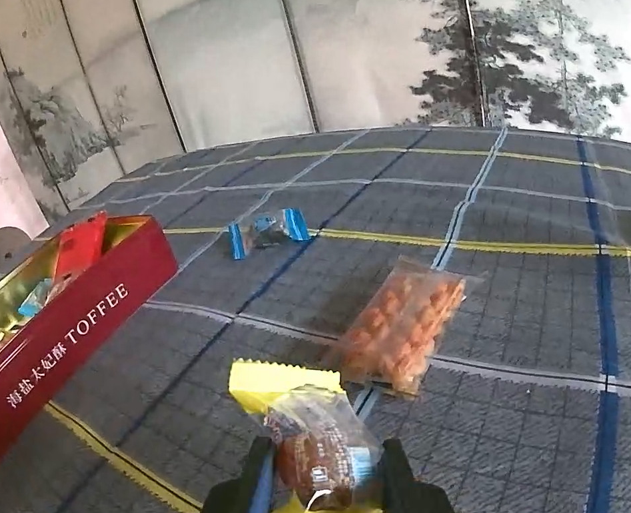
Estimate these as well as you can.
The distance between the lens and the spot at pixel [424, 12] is 33.4 inches.
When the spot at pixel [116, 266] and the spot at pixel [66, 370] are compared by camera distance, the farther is the spot at pixel [116, 266].
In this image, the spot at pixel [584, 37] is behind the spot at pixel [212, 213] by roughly 10.5 inches.
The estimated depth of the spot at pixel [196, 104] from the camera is 50.4 inches.
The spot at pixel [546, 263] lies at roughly 8.9 inches from the camera.
